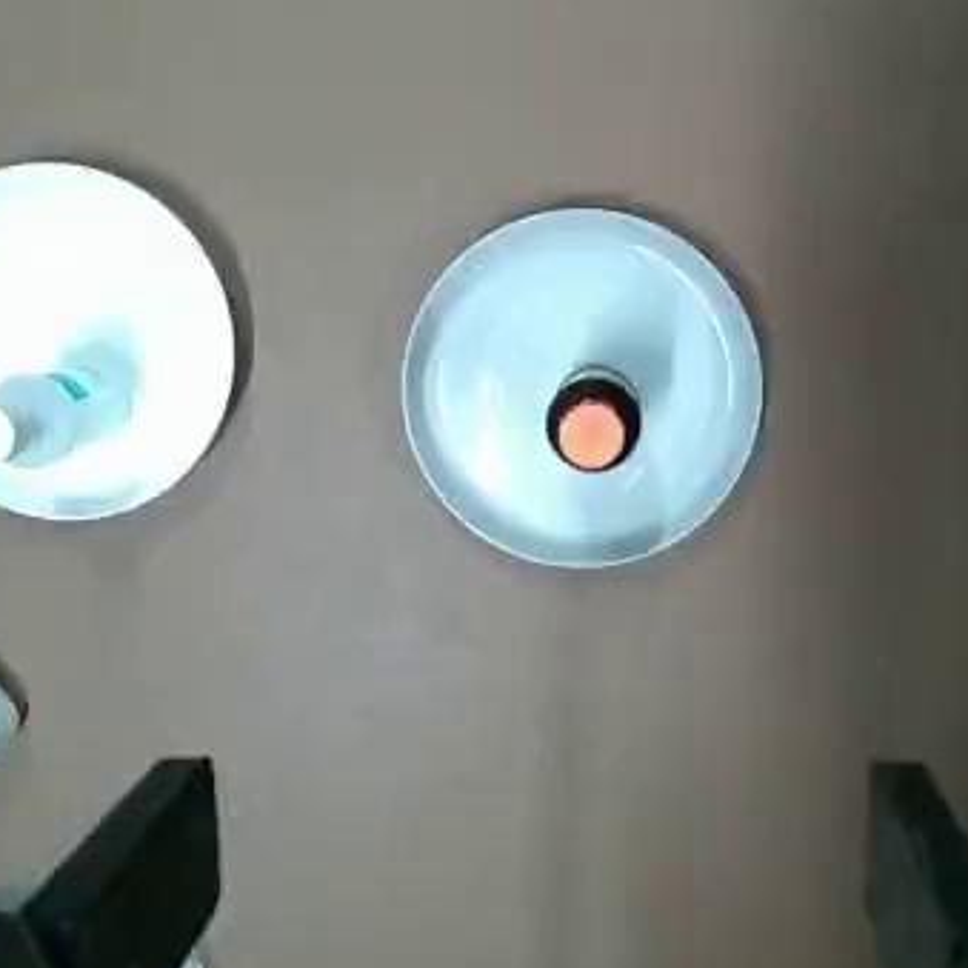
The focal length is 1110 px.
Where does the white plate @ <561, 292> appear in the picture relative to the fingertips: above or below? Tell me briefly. The white plate @ <561, 292> appears above the fingertips in the picture.
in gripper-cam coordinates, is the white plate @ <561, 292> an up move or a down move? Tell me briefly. The answer is up.
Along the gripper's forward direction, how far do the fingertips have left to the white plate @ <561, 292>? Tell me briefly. Roughly 429 millimetres.
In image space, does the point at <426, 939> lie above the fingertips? No.
